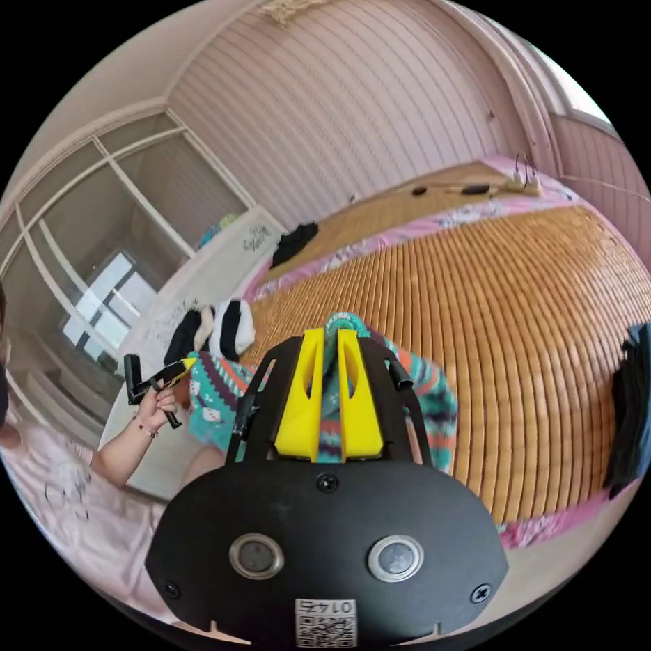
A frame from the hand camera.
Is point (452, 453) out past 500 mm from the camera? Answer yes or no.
no
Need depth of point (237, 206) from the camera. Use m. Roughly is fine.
1.76
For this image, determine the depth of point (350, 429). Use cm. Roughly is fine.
6
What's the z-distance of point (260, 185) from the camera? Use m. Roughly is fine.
1.63
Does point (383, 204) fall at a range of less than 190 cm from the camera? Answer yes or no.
yes
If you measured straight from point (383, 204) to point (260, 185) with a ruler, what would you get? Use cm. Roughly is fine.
128
